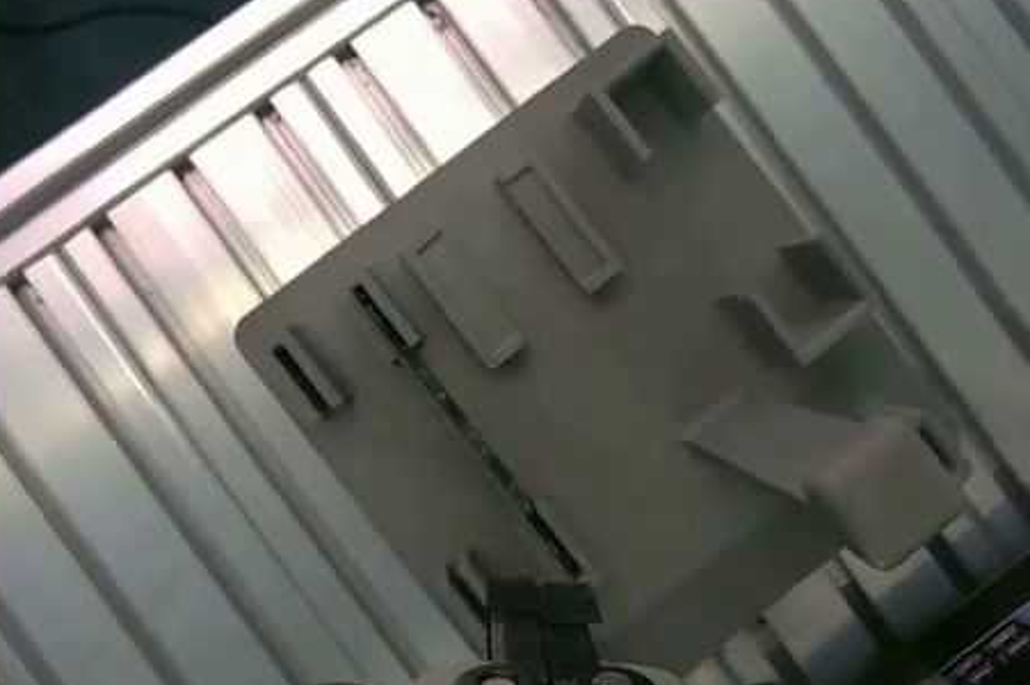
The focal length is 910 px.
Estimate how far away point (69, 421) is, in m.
0.36
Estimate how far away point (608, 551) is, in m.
0.35
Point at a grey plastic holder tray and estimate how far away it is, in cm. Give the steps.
Pixel: (585, 361)
Opposite edges: (441, 170), (771, 602)
Span in the image = √((771 - 441)² + (602 - 170)²) = 544 px
Actual span ≈ 21.4 cm
Distance from the camera = focal length × actual span / span in the image = 910 × 21.4 / 544 = 35.8 cm
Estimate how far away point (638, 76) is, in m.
0.34
